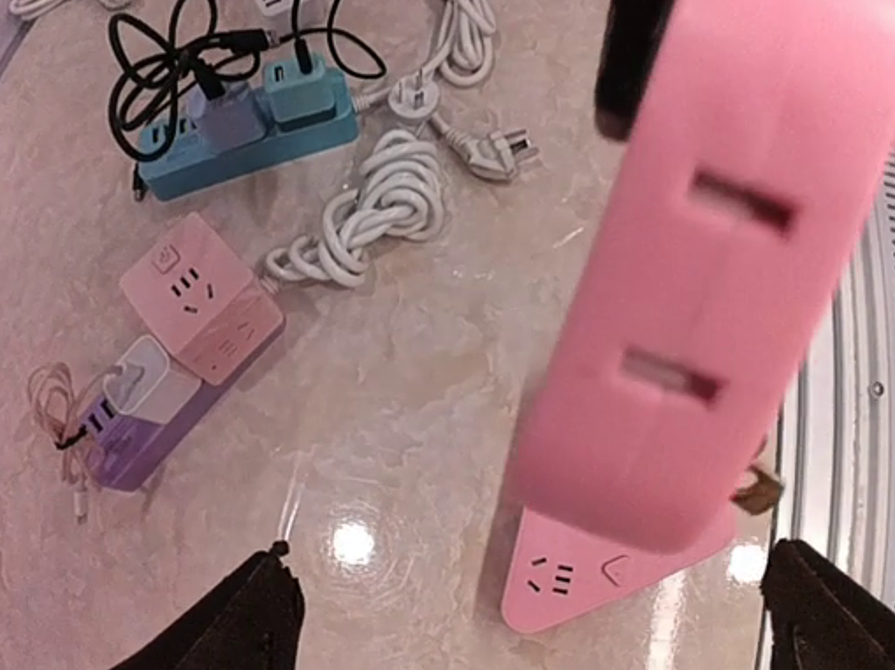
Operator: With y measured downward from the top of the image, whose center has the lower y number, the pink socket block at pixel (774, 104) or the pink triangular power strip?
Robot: the pink socket block
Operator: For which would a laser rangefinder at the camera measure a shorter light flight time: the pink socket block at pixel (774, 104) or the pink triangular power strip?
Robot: the pink socket block
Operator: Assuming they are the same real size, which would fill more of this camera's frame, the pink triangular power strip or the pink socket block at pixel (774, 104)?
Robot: the pink socket block
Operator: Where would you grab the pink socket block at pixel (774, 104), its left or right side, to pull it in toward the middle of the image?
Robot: left
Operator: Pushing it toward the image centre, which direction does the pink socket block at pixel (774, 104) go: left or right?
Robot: left
